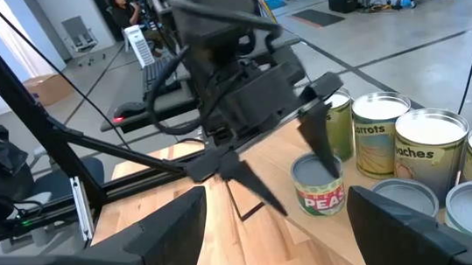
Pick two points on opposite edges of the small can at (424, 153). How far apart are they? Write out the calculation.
Physical span ≈ 8.8 cm
Edges: (418, 181), (436, 109)
Span in pixels = √((436 - 418)² + (181 - 109)²) = 74 px
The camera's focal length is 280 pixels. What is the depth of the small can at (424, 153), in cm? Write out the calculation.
Distance from the camera = focal length · physical span / span in pixels = 280 · 8.8 / 74 = 33.3 cm
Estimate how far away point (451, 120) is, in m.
0.31
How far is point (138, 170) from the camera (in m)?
0.83
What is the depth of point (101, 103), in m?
3.52
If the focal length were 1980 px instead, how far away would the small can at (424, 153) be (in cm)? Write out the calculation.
Distance from the camera = focal length · physical span / span in pixels = 1980 · 8.8 / 74 = 235.5 cm
